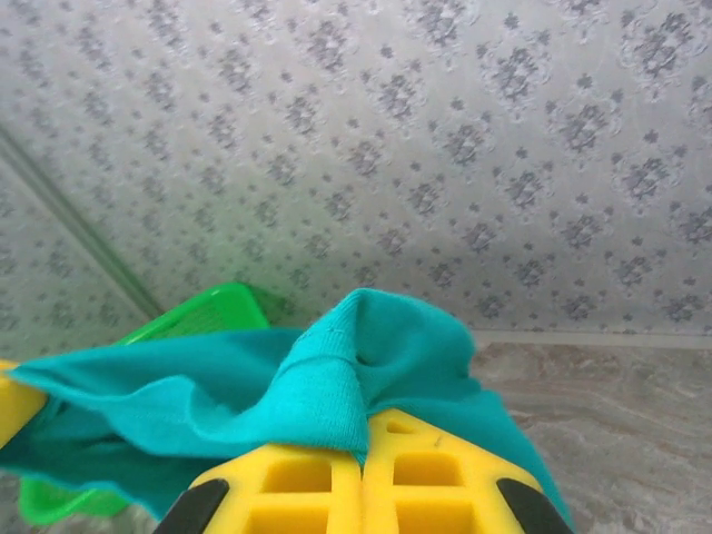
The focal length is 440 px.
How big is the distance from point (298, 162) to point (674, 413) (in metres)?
0.52

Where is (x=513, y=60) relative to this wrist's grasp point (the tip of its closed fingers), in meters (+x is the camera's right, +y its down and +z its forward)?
(0.143, -0.226, 0.304)

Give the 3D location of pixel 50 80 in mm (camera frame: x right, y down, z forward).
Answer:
(-404, -246, 566)

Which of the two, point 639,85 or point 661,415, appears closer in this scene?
point 639,85

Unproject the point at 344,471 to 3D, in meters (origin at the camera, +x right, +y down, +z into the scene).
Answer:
(-0.002, 0.031, 0.067)

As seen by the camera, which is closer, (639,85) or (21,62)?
(639,85)

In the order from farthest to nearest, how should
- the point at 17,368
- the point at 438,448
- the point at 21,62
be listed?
1. the point at 21,62
2. the point at 17,368
3. the point at 438,448

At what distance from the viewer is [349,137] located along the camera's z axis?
0.50 meters

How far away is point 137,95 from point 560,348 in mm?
640

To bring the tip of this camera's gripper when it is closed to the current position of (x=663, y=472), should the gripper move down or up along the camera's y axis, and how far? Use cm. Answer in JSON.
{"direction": "down", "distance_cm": 17.5}

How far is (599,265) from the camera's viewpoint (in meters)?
0.52

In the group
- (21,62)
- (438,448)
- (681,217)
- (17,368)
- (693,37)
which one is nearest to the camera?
(438,448)

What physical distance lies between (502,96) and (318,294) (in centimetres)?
41.7

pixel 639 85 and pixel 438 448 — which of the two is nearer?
pixel 438 448

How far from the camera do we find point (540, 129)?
1.422 ft

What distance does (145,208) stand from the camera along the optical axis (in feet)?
2.27

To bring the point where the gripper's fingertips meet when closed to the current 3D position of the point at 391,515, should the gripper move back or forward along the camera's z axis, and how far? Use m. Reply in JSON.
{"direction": "back", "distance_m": 0.038}

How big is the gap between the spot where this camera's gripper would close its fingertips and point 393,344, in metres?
0.02

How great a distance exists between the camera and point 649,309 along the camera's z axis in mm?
548

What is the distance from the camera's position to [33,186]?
2.256 ft

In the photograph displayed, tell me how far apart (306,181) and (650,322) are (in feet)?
1.58

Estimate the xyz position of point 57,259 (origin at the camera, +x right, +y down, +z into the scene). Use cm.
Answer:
(-50.7, -1.3, 72.6)

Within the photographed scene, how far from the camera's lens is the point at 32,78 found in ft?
1.87

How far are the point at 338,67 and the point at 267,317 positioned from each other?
1.610 feet

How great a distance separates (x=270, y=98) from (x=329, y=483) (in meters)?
0.49

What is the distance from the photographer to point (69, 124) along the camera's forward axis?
24.02 inches

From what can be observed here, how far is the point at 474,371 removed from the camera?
1.957 ft
